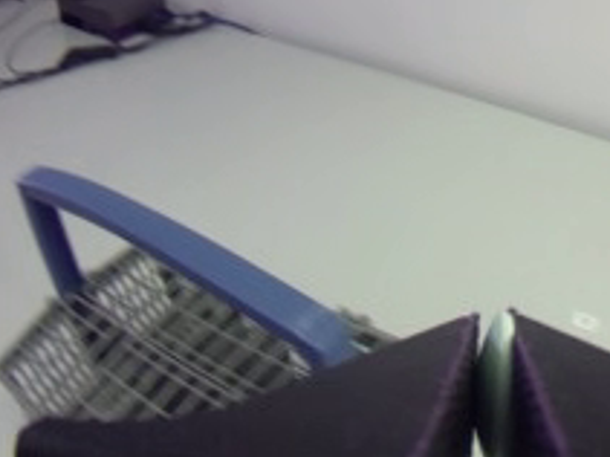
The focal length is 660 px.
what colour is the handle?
the handle is blue.
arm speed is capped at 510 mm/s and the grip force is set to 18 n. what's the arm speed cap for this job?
510 mm/s
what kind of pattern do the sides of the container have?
a wire grid
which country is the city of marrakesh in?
marrakesh is in morocco.
Tell me the distance from the camera to the spot at 148,73. (Unit: millimetres) Just the number.
941
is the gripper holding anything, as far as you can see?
nothing that can be clearly seen
